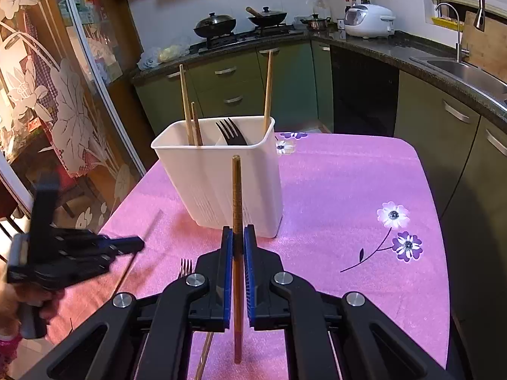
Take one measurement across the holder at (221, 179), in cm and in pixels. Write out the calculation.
Actual size ≈ 15.3 cm
Opposite edges: (212, 117), (221, 226)
Size in the image = √((221 - 212)² + (226 - 117)²) = 109 px
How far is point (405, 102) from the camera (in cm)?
69.5
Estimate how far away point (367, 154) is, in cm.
40.3
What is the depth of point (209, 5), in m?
1.593
